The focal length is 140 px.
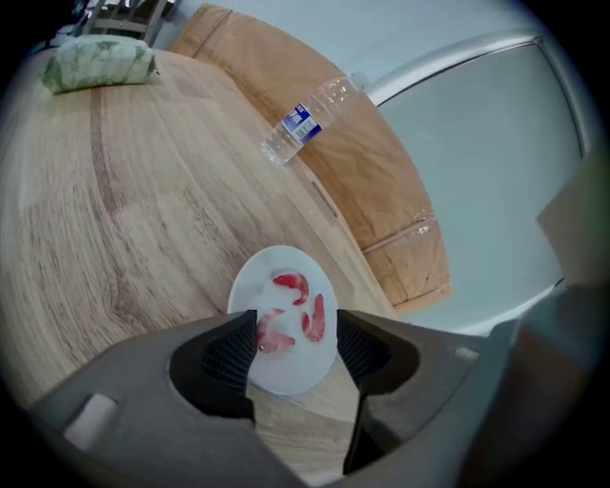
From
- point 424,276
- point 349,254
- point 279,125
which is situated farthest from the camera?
point 424,276

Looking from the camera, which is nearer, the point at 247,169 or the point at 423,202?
the point at 247,169

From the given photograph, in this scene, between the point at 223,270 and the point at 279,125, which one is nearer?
the point at 223,270

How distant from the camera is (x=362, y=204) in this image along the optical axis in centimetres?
43.6

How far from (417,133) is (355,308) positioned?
0.696 metres

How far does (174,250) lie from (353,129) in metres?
0.482

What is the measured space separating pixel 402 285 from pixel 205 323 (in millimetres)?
661

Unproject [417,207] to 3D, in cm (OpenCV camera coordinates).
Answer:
(35.9, -11.3, 37.6)

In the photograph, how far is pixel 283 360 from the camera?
11.2 cm

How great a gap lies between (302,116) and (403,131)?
52.6 centimetres

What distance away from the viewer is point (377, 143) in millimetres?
336

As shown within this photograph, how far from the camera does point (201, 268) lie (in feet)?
0.333

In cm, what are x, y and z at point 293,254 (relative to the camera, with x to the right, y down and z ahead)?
(-1.3, 1.3, 17.7)

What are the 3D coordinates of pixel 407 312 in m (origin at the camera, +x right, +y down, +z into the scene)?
(0.493, 0.328, 0.559)

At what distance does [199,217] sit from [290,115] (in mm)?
229

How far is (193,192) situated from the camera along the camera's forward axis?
0.119m

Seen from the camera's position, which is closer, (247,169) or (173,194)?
(173,194)

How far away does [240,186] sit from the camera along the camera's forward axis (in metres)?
0.171

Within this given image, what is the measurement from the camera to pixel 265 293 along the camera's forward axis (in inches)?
5.24

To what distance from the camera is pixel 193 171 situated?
12.5 cm

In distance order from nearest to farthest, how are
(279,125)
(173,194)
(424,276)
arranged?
(173,194), (279,125), (424,276)

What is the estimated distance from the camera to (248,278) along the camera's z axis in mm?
120

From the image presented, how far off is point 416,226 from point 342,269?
32.7 centimetres
